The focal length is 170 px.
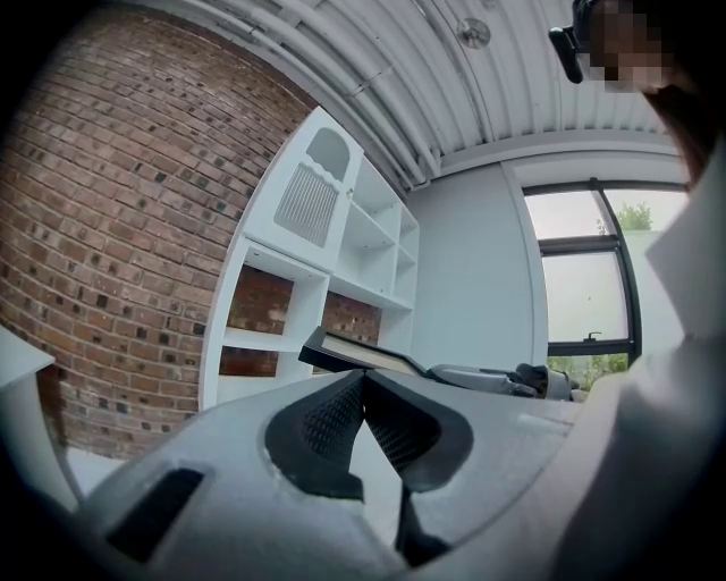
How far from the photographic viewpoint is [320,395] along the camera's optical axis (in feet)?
0.240

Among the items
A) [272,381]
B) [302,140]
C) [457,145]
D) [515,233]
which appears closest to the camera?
[302,140]

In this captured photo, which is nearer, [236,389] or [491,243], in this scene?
[236,389]

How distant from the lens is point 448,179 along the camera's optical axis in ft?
4.912

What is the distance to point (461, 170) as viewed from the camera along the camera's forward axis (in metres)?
1.435

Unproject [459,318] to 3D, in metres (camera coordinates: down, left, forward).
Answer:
(0.222, -0.699, 1.138)

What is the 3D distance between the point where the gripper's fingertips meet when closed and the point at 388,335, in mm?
1062

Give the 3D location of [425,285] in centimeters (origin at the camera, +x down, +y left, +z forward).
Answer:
(-2.0, -51.7, 137.1)

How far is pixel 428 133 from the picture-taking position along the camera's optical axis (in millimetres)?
1282

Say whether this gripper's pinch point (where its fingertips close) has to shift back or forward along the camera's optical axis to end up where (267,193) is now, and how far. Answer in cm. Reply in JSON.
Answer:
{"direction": "forward", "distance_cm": 27.4}

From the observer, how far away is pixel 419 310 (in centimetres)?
134.4

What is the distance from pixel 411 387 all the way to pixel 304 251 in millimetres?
466

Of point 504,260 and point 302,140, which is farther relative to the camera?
point 504,260

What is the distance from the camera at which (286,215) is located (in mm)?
438

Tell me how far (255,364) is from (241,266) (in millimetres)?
486

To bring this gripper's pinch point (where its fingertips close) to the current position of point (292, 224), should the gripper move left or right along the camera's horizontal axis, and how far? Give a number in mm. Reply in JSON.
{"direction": "left", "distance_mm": 211}

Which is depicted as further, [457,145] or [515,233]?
[457,145]

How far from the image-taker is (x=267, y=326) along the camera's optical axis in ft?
2.199

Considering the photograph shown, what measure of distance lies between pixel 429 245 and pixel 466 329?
0.778 metres

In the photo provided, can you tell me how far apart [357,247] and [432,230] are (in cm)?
84.6

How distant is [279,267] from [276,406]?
0.520 meters

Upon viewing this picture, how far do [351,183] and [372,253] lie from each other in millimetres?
453

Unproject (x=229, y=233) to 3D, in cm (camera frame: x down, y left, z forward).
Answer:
(-21.6, 52.8, 55.8)

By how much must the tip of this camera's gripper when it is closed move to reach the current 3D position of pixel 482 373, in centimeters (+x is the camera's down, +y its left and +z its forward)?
(3.6, -11.6, 3.6)

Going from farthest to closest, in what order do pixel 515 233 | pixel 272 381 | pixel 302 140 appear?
pixel 515 233, pixel 272 381, pixel 302 140

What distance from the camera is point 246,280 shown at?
61.3cm

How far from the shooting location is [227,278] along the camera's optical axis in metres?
0.331
